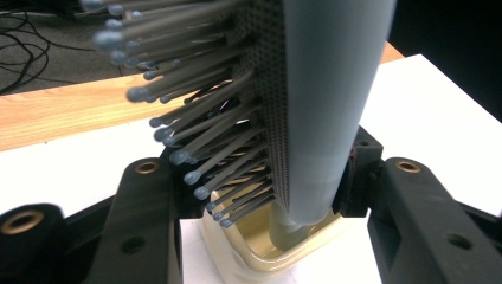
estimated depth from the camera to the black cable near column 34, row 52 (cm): 123.7
